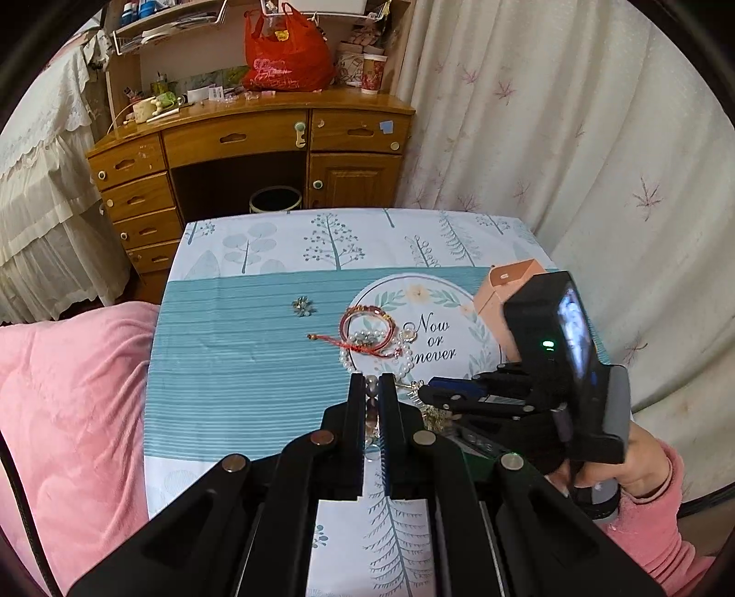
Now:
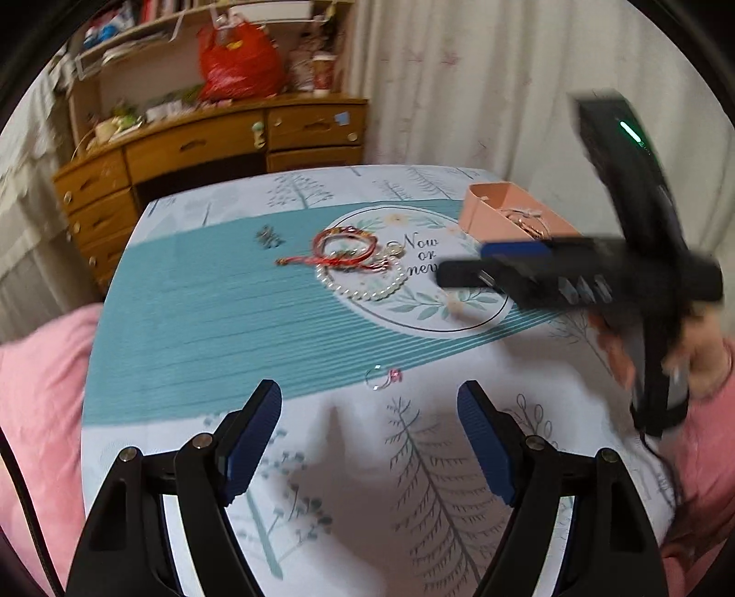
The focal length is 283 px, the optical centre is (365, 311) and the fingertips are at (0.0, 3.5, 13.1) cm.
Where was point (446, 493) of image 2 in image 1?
[401, 534]
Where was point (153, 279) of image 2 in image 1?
[198, 330]
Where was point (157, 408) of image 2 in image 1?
[211, 451]
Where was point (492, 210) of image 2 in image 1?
[500, 304]
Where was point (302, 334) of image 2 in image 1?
[322, 410]
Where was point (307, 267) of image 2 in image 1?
[332, 345]
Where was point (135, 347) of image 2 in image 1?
[188, 397]
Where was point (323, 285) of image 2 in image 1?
[344, 368]
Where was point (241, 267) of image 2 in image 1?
[277, 334]
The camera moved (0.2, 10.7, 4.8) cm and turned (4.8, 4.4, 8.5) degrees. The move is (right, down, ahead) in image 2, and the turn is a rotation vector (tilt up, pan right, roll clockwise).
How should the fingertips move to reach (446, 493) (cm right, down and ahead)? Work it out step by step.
Same point in image 1: (401, 534)
Lens distortion: too large to triangulate
Depth by eye ≈ 13.4 cm
Right of the camera ≈ 4.6 cm
Down from the camera ≈ 10.5 cm
Offset = (right, down, depth) − fingertips = (4.6, 10.5, 13.4) − (0.0, 3.5, 13.1) = (4.6, 7.0, 0.3) cm
Between the fingers? no
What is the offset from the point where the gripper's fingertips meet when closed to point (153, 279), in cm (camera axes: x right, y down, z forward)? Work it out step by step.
Same point in image 1: (198, 330)
Lens distortion: too large to triangulate
Depth by eye ≈ 22.1 cm
Right of the camera ≈ -21.0 cm
Down from the camera ≈ -3.1 cm
Offset = (right, down, depth) − fingertips = (-21.0, -3.1, 22.1) − (0.0, 3.5, 13.1) = (-21.0, -6.6, 9.0) cm
Between the fingers? no
